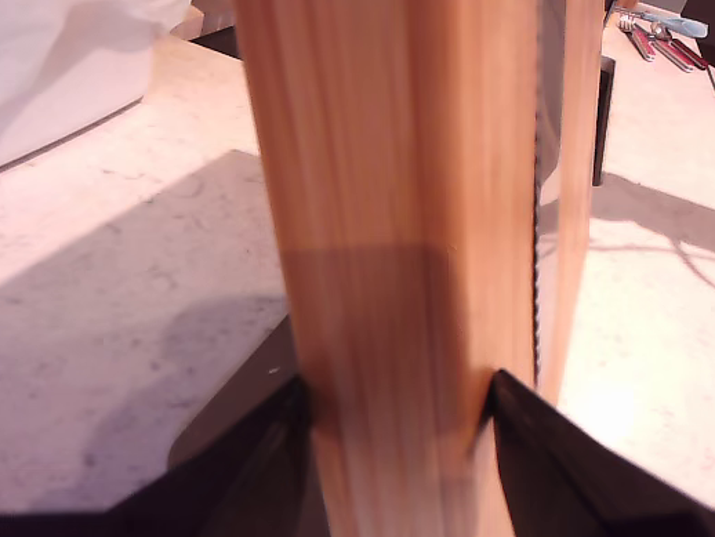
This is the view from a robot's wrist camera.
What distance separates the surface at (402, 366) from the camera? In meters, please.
0.100 meters
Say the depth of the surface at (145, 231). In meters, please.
0.314 meters
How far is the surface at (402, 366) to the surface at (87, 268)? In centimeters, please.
22.4 centimeters
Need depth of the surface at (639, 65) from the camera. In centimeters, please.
80.5 centimeters
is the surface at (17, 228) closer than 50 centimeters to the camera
yes
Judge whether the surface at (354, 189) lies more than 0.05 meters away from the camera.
yes
